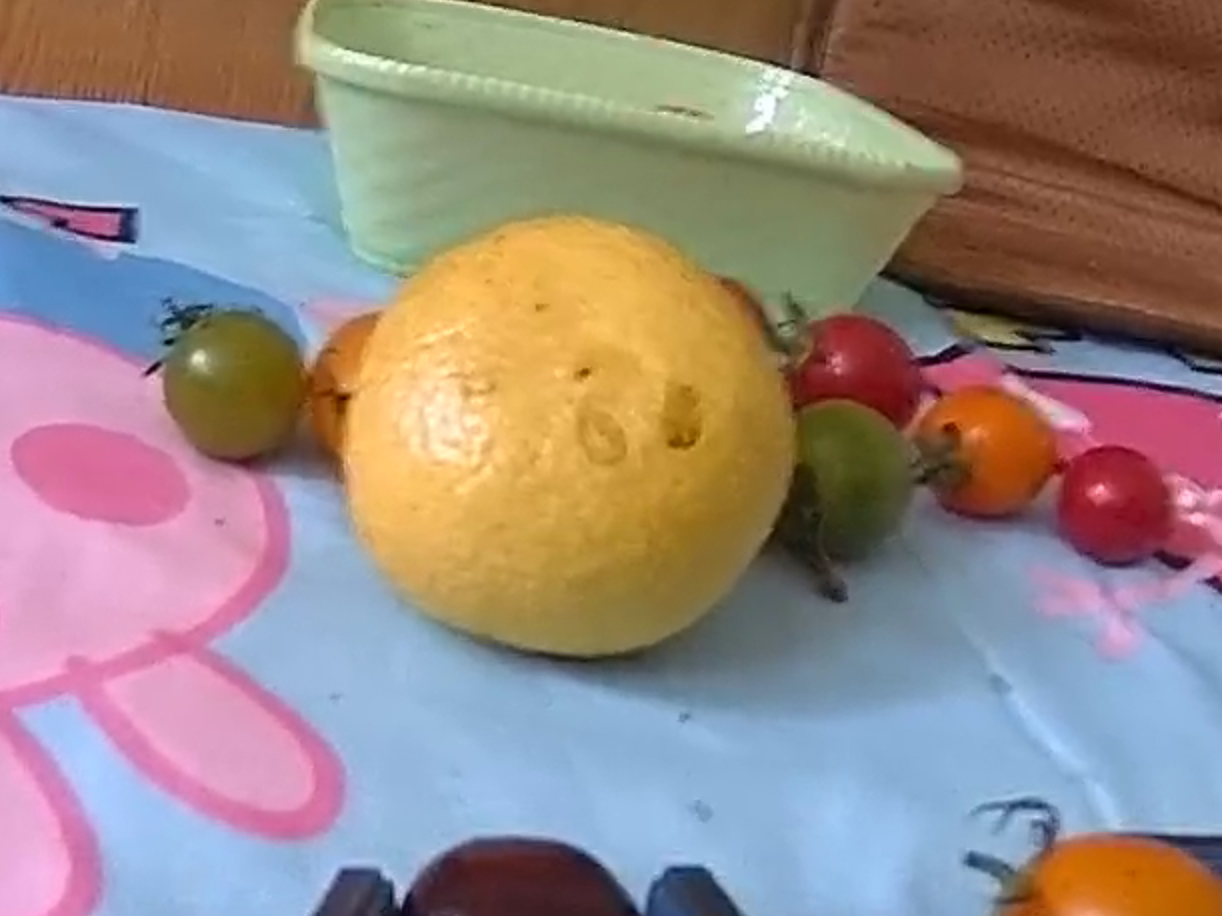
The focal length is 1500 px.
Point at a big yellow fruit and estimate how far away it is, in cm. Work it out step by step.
Position in the image: (567, 453)
Edges: (358, 367), (779, 507)
Span in pixels = √((779 - 358)² + (507 - 367)²) = 444 px
True span ≈ 6.5 cm
Distance = focal length · true span / span in pixels = 1500 · 6.5 / 444 = 22.0 cm
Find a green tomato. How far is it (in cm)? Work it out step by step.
Position in the image: (233, 371)
Edges: (233, 311), (233, 461)
Span in pixels = 461 - 311 = 150 px
True span ≈ 2.7 cm
Distance = focal length · true span / span in pixels = 1500 · 2.7 / 150 = 27.0 cm
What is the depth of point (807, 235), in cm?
37.1
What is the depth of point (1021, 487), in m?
0.304
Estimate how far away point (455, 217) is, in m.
0.364
